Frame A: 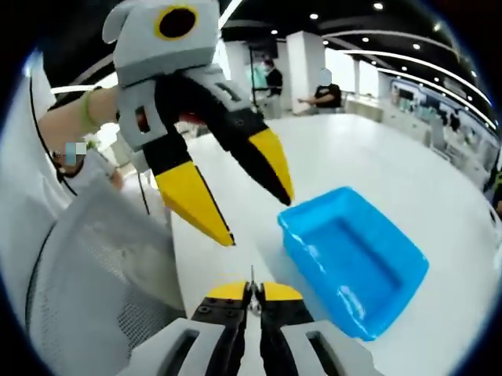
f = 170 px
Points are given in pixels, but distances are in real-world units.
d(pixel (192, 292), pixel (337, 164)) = 40.6 centimetres.
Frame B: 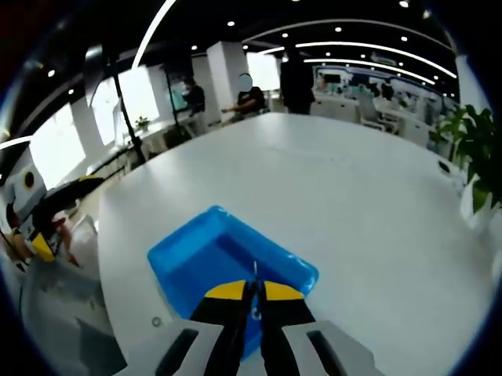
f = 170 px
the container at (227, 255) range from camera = 22.3 centimetres.
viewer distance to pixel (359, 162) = 38.5 centimetres.
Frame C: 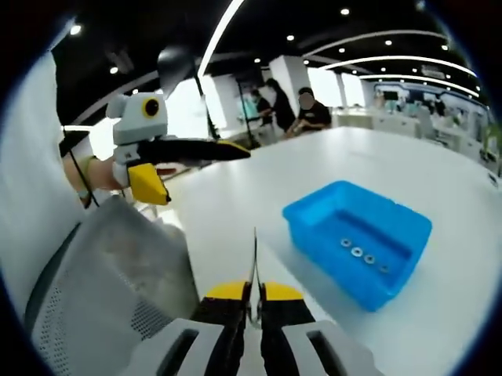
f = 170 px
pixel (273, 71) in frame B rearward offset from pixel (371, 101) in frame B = 306.6 centimetres.
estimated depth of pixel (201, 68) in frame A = 9.3 centimetres.
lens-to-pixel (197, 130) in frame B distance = 206.5 centimetres.
